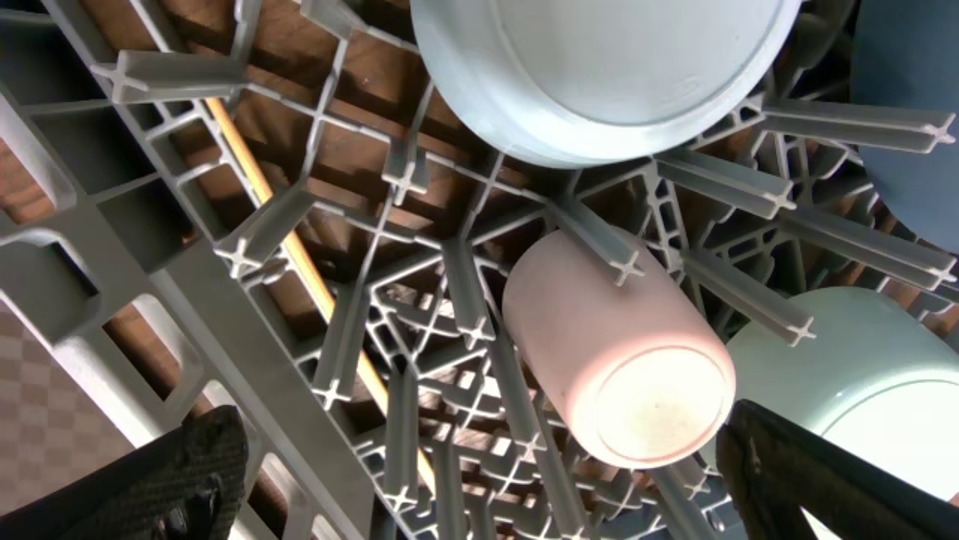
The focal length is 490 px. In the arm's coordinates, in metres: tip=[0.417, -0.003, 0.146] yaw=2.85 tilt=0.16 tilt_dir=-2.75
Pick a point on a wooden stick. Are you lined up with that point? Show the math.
Wooden stick: at (310, 278)
Where the gripper would land: (440, 253)
Offset right in the picture ≈ -0.059 m
Offset up in the picture ≈ -0.012 m
Picture right, in the arm's axes = (cos(yaw), sin(yaw)) = (cos(2.85), sin(2.85)) = (-0.958, 0.287)
Picture up, in the arm's axes = (-sin(yaw), cos(yaw)) = (-0.287, -0.958)
Move = offset right · picture right + offset up · picture up = -0.059 · (-0.958, 0.287) + (-0.012) · (-0.287, -0.958) = (0.060, -0.005) m
Target = tip + move = (0.417, -0.003) + (0.060, -0.005) = (0.477, -0.008) m
Length of the move = √(0.060² + (-0.005)²) = 0.060 m
Lined up (within 0.02 m)? 0.060 ≥ 0.02, so no
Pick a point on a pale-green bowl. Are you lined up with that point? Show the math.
Pale-green bowl: at (868, 374)
Where the gripper would land: (440, 253)
Offset right in the picture ≈ 0.159 m
Offset up in the picture ≈ -0.034 m
Picture right, in the arm's axes = (cos(yaw), sin(yaw)) = (cos(2.85), sin(2.85)) = (-0.958, 0.287)
Picture up, in the arm's axes = (-sin(yaw), cos(yaw)) = (-0.287, -0.958)
Move = offset right · picture right + offset up · picture up = 0.159 · (-0.958, 0.287) + (-0.034) · (-0.287, -0.958) = (-0.143, 0.078) m
Target = tip + move = (0.417, -0.003) + (-0.143, 0.078) = (0.274, 0.075) m
Length of the move = √((-0.143)² + 0.078²) = 0.163 m
Lined up (within 0.02 m)? 0.163 ≥ 0.02, so no
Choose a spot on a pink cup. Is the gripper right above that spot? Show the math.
Pink cup: at (622, 360)
Where the gripper would land: (440, 253)
Offset right in the picture ≈ 0.052 m
Offset up in the picture ≈ -0.012 m
Picture right, in the arm's axes = (cos(yaw), sin(yaw)) = (cos(2.85), sin(2.85)) = (-0.958, 0.287)
Picture up, in the arm's axes = (-sin(yaw), cos(yaw)) = (-0.287, -0.958)
Move = offset right · picture right + offset up · picture up = 0.052 · (-0.958, 0.287) + (-0.012) · (-0.287, -0.958) = (-0.046, 0.026) m
Target = tip + move = (0.417, -0.003) + (-0.046, 0.026) = (0.371, 0.023) m
Length of the move = √((-0.046)² + 0.026²) = 0.053 m
Lined up (within 0.02 m)? 0.053 ≥ 0.02, so no
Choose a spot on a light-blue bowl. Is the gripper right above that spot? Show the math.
Light-blue bowl: at (601, 75)
Where the gripper would land: (440, 253)
Offset right in the picture ≈ 0.041 m
Offset up in the picture ≈ 0.071 m
Picture right, in the arm's axes = (cos(yaw), sin(yaw)) = (cos(2.85), sin(2.85)) = (-0.958, 0.287)
Picture up, in the arm's axes = (-sin(yaw), cos(yaw)) = (-0.287, -0.958)
Move = offset right · picture right + offset up · picture up = 0.041 · (-0.958, 0.287) + 0.071 · (-0.287, -0.958) = (-0.060, -0.056) m
Target = tip + move = (0.417, -0.003) + (-0.060, -0.056) = (0.357, -0.059) m
Length of the move = √((-0.060)² + (-0.056)²) = 0.082 m
Lined up (within 0.02 m)? 0.082 ≥ 0.02, so no
